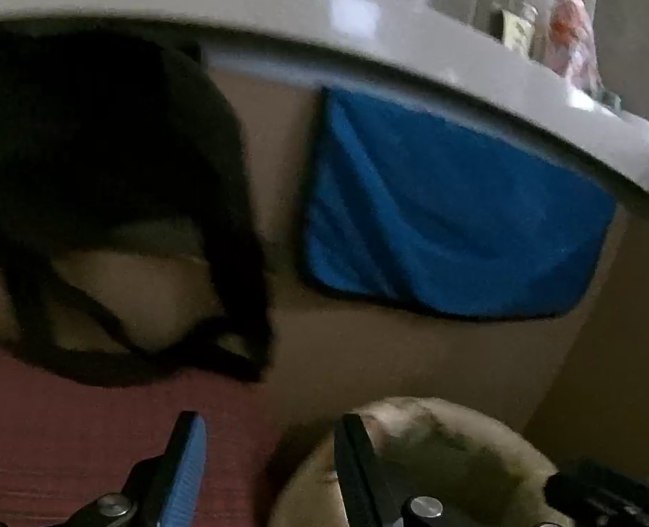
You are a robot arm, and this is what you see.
Q1. How far apart, point to point, are pixel 262,500 and pixel 565,112?
[1] 26.2cm
[2] 10.5cm
[3] 41.6cm
[4] 16.6cm
A1. 3

Q2. Report the depth value at pixel 254,95.
[1] 29.6cm
[2] 17.6cm
A2. 1

Q3. Range to pixel 262,500?
[1] 28.1cm
[2] 3.5cm
[3] 14.1cm
[4] 7.1cm
A3. 1

Q4. Need depth of pixel 583,441 from the camera.
[1] 45.1cm
[2] 84.5cm
[3] 24.0cm
[4] 12.8cm
A4. 1

Q5. How far apart, point to point, are pixel 176,411 and pixel 254,95?
[1] 24.7cm
[2] 82.9cm
[3] 45.3cm
A5. 1

Q6. Range to pixel 409,191?
[1] 19.2cm
[2] 34.5cm
[3] 10.7cm
A6. 2

Q7. What's the 3D distance pixel 583,441 to pixel 409,191?
[1] 118.9cm
[2] 40.2cm
[3] 69.1cm
[4] 204.5cm
A7. 2

Q8. Find the distance between pixel 565,112 and the camera.
[1] 8.7cm
[2] 65.3cm
[3] 33.4cm
[4] 17.0cm
A8. 3

